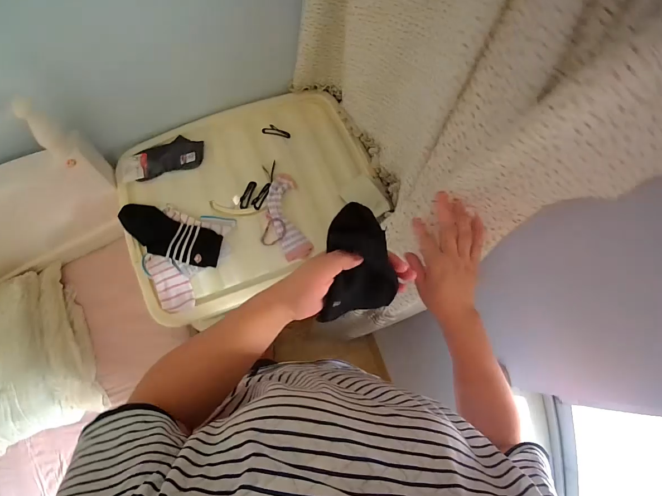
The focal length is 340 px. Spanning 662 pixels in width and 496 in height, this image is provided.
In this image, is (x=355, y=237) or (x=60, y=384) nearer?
(x=355, y=237)

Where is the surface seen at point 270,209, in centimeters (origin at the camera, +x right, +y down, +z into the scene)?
(-12.3, -8.0, 69.1)

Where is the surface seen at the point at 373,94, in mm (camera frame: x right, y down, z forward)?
(87, -298, 616)

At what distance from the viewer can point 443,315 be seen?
41.2 centimetres

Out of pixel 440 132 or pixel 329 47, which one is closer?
pixel 440 132

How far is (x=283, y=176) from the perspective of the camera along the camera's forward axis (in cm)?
71.1

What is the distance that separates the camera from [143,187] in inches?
26.85

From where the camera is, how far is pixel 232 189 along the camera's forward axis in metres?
0.708

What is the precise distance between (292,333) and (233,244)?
64.1cm

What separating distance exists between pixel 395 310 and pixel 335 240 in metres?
0.327

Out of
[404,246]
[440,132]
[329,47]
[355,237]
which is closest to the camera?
[355,237]

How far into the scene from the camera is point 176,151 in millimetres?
701

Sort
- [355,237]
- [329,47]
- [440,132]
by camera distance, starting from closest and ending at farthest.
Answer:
[355,237] → [440,132] → [329,47]

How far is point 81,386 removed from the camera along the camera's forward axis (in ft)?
2.407

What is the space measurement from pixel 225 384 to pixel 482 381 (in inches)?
11.97

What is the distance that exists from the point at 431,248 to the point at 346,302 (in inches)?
5.62

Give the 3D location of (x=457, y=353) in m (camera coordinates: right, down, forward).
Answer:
(0.163, 0.130, 0.400)

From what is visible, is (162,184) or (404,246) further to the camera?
(162,184)

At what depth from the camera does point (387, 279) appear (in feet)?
1.162

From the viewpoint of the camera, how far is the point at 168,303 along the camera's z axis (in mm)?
627

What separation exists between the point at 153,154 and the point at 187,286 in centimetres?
32.6

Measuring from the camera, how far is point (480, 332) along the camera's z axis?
38.8cm

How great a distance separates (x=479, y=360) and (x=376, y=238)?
201 millimetres
